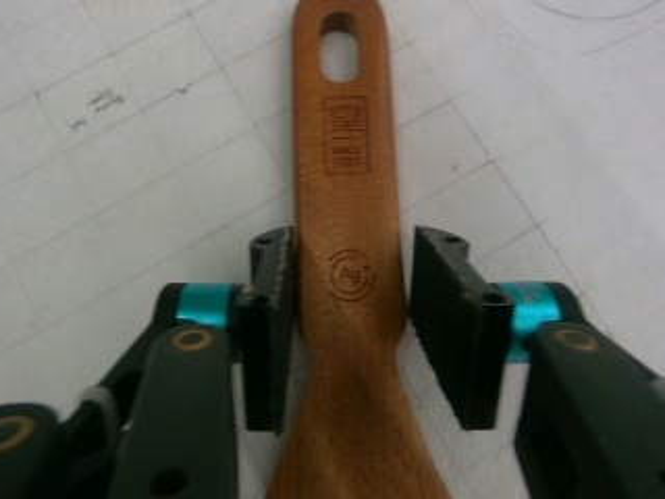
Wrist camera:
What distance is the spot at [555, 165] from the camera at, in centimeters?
roughly 11.8 cm

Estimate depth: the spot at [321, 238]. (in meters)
roughly 0.102 m

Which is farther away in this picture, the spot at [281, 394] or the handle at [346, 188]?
the handle at [346, 188]

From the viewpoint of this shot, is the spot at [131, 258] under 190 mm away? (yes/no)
yes

